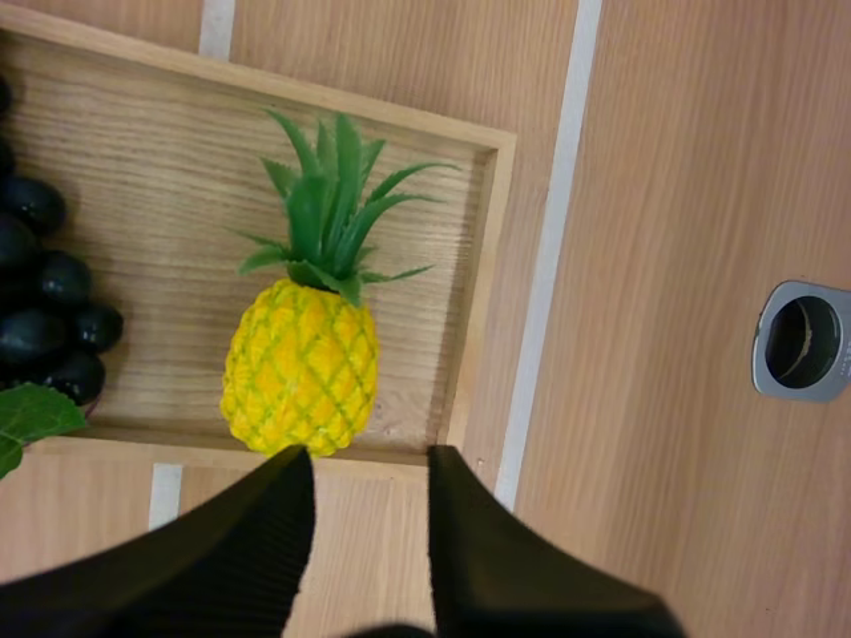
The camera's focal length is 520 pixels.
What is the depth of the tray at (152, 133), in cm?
20.7
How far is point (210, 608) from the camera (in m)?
0.069
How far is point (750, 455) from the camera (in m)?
0.302
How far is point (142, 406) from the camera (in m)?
0.218
